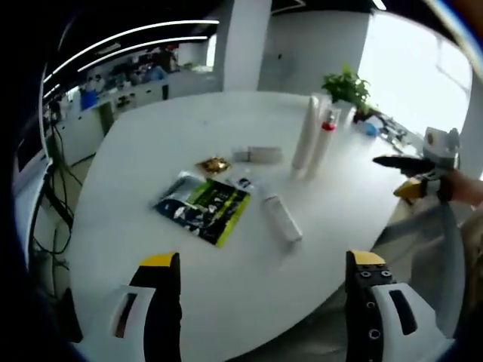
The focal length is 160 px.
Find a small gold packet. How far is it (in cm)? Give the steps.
Position in the image: (214, 165)
Opposite edges: (203, 170), (226, 160)
Size in pixels = √((226 - 203)² + (170 - 160)²) = 25 px
Physical size ≈ 5.7 cm
Depth = focal length × physical size / size in pixels = 160 × 5.7 / 25 = 36.5 cm
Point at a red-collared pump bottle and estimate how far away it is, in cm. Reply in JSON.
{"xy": [324, 143], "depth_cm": 31.0}
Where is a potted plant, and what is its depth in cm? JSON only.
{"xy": [347, 87], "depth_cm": 73.9}
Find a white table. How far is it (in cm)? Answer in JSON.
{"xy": [249, 286], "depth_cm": 17.7}
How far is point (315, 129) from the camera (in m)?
0.270
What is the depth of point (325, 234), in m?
0.250
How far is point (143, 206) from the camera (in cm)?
24.0
